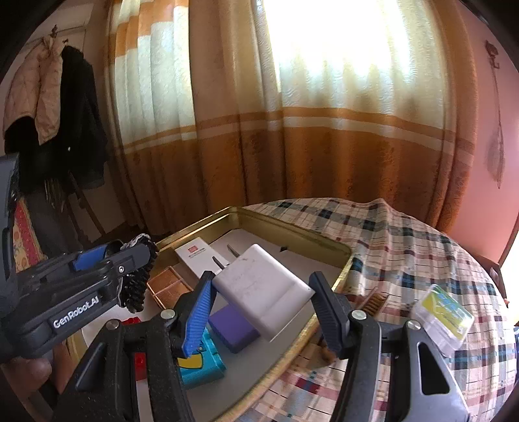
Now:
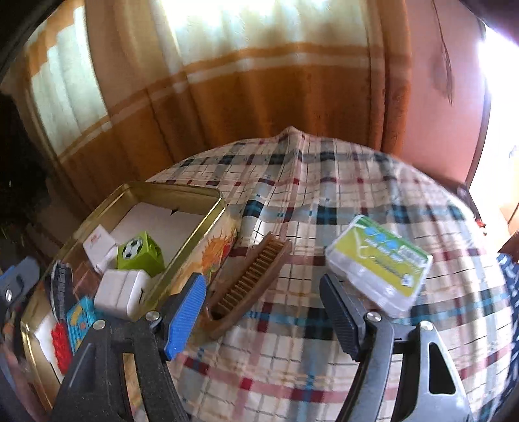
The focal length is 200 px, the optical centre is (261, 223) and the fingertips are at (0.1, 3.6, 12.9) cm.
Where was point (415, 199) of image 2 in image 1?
[465, 276]
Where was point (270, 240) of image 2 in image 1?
[375, 293]
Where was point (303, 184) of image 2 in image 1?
[391, 252]
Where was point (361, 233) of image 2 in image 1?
[435, 297]
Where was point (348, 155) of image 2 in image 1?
[423, 234]
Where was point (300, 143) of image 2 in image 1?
[388, 216]
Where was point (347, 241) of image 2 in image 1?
[427, 301]
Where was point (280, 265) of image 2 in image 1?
[379, 312]
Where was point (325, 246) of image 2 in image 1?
[408, 303]
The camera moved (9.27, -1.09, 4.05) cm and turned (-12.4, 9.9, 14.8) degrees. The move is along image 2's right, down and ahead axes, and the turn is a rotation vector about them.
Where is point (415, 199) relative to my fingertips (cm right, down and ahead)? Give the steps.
Same point in image 1: (465, 276)
Lens distortion: too large to triangulate
Estimated depth ≈ 17.3 cm
Right of the camera ≈ 17.1 cm
Down from the camera ≈ -2.7 cm
From the fingertips = (right, down, depth) − fingertips = (17.1, -2.7, 17.3) − (0.1, 3.6, 12.9) = (17.0, -6.3, 4.4) cm
Would closing now pinch that exact spot? no
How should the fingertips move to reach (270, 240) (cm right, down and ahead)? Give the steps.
Same point in image 1: (375, 293)
Lens distortion: too large to triangulate
Estimated depth ≈ 17.0 cm
Right of the camera = (x − centre x) × depth / focal length = (270 − 261) × 17.0 / 200 = 0.8 cm
Down from the camera = (y − centre y) × depth / focal length = (240 − 223) × 17.0 / 200 = 1.4 cm
From the fingertips = (right, down, depth) − fingertips = (0.8, 1.4, 17.0) − (0.1, 3.6, 12.9) = (0.7, -2.2, 4.1) cm
Would closing now pinch that exact spot? no
